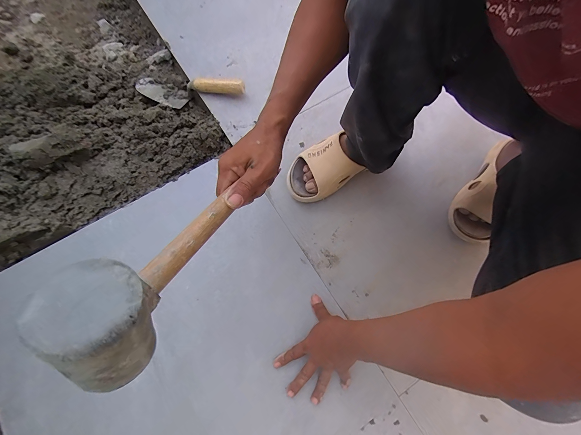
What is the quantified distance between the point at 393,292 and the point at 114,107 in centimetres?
75.9

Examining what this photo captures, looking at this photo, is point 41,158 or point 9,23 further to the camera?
point 9,23

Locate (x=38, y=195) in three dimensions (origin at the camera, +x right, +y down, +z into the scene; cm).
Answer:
(-52.0, -4.6, 55.2)

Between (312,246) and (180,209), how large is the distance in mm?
295

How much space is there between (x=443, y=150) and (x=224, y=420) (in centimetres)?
72.4

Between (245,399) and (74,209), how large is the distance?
521 mm

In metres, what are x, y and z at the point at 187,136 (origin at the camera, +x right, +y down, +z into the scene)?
(-0.238, -0.186, 0.615)

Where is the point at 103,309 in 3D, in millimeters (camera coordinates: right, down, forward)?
(-120, 59, 172)

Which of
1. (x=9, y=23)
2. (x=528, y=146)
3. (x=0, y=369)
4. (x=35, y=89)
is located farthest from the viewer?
(x=9, y=23)

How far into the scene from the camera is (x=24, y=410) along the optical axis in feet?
1.533

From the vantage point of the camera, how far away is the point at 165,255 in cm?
25.2

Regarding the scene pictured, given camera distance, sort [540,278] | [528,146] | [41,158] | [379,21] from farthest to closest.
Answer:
[41,158] > [528,146] > [379,21] > [540,278]

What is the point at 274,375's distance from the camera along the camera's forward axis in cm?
48.5

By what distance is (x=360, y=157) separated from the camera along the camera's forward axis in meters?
0.532

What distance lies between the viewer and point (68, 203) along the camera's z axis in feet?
1.862

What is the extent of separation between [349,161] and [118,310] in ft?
1.515

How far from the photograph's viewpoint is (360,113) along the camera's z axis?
1.194 ft

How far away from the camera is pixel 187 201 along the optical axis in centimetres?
57.9

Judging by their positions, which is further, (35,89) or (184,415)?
(35,89)

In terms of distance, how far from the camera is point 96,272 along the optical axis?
18.5 cm

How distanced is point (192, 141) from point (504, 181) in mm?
636

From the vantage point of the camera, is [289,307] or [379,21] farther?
[289,307]

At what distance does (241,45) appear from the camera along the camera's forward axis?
27.68 inches
